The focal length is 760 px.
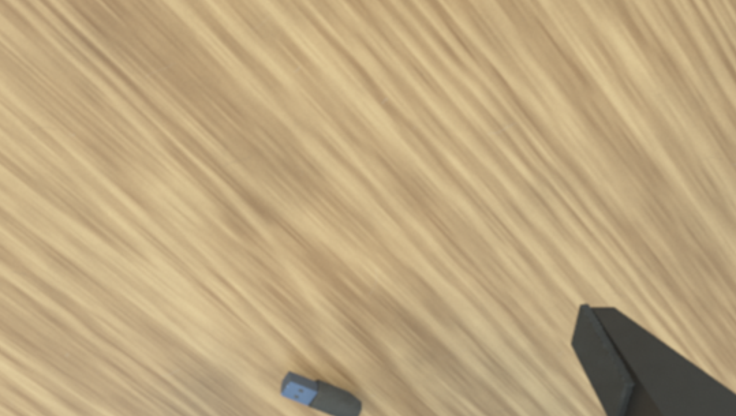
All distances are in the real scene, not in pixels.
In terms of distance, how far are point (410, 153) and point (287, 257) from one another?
5.7cm

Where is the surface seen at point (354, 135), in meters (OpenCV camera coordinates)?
(-0.005, -0.023, 0.246)

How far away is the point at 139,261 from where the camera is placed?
0.857 ft

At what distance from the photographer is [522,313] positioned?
0.289 meters

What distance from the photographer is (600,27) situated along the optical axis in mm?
237

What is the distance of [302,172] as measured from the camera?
0.251 m

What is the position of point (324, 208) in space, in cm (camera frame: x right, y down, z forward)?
(-1.5, 0.0, 25.8)

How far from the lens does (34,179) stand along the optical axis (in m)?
0.241

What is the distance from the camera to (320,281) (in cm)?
27.3

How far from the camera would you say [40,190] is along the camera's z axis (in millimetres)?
244

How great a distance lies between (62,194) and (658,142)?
0.643ft

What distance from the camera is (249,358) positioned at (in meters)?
0.288
